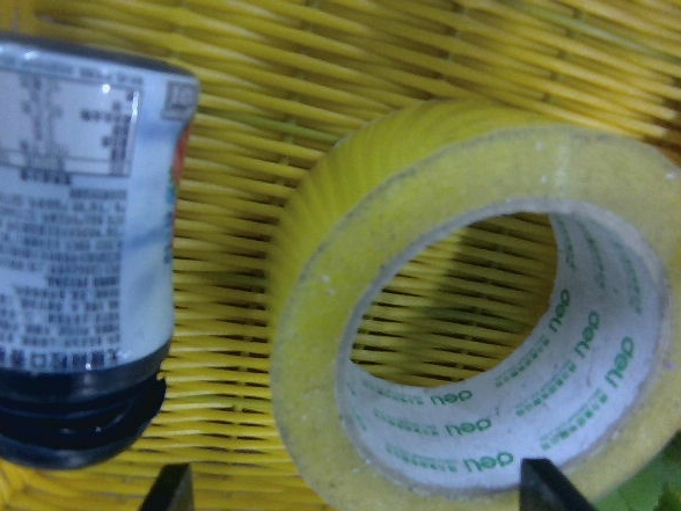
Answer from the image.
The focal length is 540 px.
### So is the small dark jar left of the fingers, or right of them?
Left

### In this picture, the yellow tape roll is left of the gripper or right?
Left

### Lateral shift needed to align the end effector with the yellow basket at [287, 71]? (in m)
Left: 0.018 metres

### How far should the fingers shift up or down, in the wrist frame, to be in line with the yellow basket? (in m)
Up: 0.114 metres

